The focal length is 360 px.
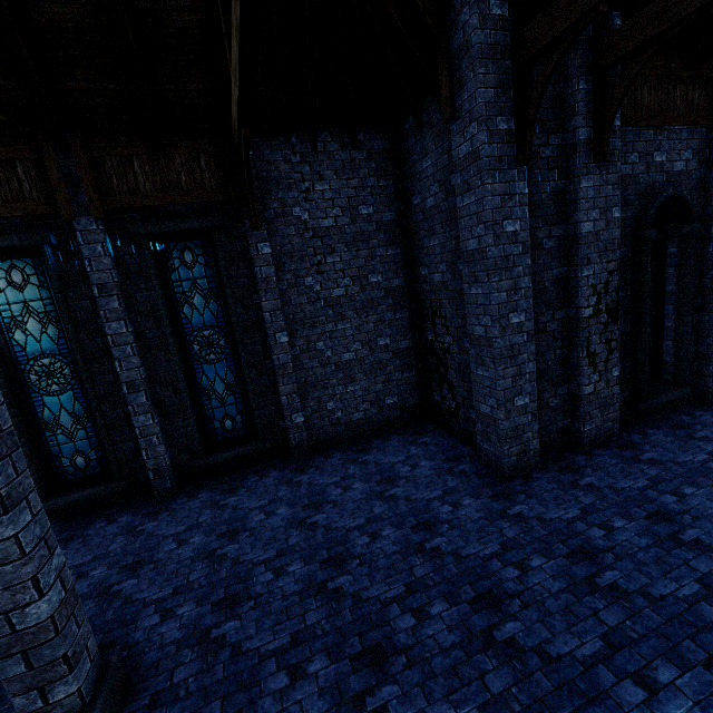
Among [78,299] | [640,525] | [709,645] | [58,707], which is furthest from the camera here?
[78,299]

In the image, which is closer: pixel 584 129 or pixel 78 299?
pixel 584 129

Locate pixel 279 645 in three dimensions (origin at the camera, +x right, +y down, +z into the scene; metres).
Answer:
(-0.89, 3.34, 4.12)

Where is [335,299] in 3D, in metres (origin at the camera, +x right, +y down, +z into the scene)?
(-0.48, -1.34, 8.34)

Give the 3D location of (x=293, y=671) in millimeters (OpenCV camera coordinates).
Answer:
(-675, 3373, 3820)

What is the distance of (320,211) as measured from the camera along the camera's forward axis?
7918 millimetres

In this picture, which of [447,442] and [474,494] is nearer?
[474,494]

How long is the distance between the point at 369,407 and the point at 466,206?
5.11 meters

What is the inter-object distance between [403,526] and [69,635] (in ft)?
13.8

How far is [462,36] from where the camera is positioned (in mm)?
5270

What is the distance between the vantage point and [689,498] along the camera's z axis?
540 centimetres

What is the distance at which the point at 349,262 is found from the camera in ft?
27.2

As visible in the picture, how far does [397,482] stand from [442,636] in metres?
3.08

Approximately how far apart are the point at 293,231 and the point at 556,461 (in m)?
7.13

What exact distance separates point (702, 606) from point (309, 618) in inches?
172

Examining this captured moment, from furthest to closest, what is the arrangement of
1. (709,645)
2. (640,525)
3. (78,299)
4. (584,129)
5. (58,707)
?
(78,299), (584,129), (640,525), (709,645), (58,707)

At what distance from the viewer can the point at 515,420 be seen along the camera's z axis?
637cm

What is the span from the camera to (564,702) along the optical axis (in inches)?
126

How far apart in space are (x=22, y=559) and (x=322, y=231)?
23.1ft

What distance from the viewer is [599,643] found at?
3637 millimetres

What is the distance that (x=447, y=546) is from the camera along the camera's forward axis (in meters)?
5.19

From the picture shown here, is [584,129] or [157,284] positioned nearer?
[584,129]

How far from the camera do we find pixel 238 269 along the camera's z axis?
25.4 feet
